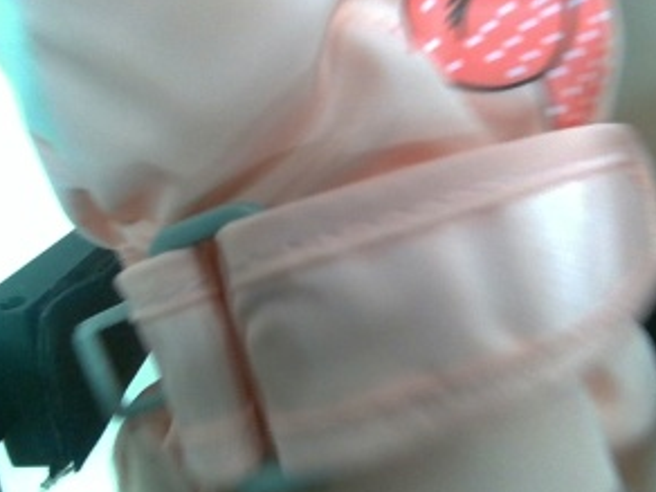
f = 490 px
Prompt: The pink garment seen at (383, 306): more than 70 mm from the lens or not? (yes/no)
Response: no

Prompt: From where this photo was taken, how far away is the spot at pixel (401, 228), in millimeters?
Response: 34

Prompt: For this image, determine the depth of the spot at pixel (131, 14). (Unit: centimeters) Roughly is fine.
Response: 3

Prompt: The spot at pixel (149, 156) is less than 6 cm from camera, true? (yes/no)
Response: yes

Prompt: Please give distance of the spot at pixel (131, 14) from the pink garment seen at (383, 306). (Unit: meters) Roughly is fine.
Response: 0.03

